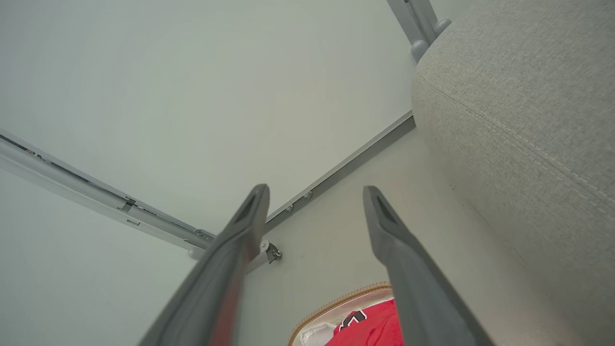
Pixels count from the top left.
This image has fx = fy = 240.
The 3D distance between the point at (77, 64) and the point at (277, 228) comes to 82.9 cm.
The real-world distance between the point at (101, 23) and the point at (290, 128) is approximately 49.2 cm.
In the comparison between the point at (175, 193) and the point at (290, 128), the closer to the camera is the point at (290, 128).
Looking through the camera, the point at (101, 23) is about 48.4 cm away.
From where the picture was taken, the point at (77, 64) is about 53.0 cm away.
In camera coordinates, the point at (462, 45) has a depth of 30.6 cm.
